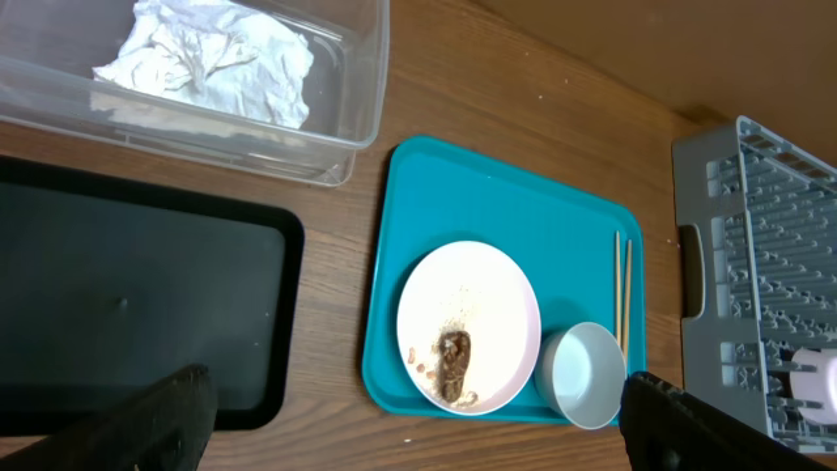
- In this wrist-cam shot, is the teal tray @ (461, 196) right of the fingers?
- yes
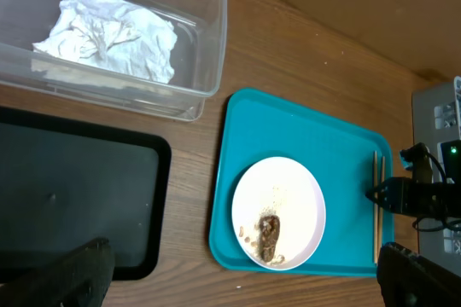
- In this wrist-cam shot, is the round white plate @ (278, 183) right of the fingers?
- yes
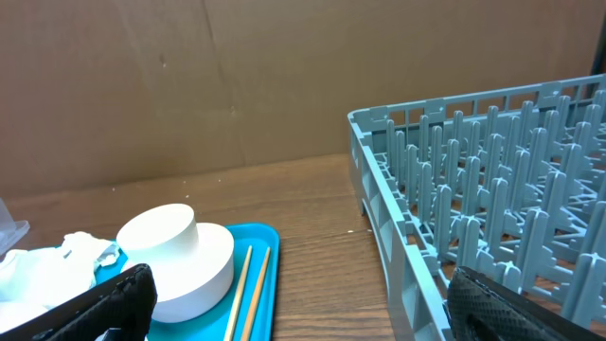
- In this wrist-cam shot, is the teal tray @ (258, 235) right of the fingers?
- no
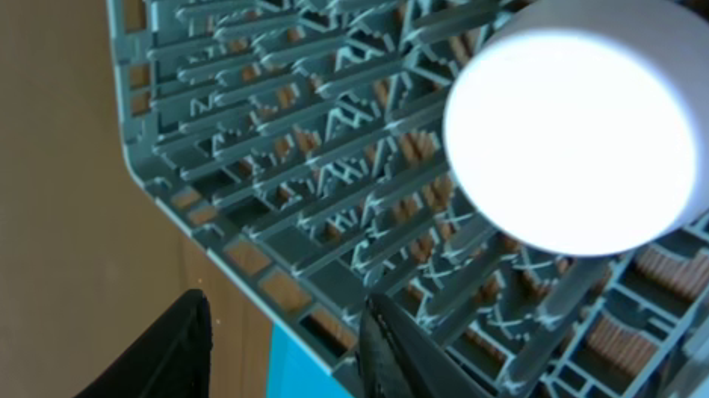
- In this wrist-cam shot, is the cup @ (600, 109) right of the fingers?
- yes
